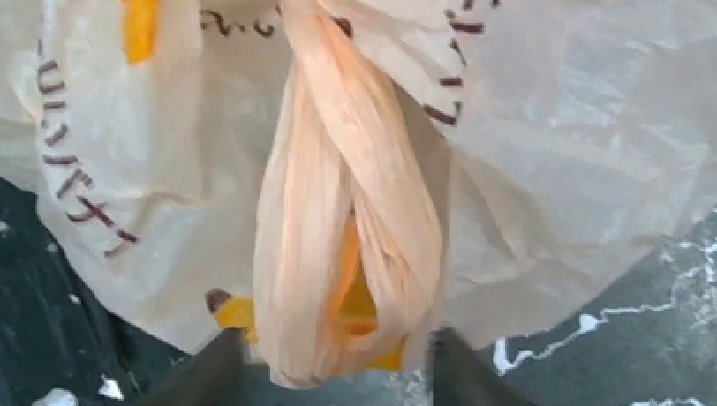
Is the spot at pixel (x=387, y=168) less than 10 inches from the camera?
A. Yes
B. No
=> A. Yes
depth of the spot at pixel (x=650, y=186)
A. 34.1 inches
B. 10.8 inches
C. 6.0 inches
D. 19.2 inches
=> C. 6.0 inches
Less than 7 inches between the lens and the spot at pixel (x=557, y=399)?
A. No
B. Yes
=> A. No
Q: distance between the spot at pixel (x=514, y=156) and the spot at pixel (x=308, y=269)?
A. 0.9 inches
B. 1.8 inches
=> B. 1.8 inches
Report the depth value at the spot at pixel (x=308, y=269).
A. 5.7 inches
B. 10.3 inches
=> A. 5.7 inches
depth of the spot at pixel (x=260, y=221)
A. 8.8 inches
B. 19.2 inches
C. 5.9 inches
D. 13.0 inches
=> C. 5.9 inches
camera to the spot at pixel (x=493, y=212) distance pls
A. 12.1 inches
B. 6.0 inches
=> B. 6.0 inches
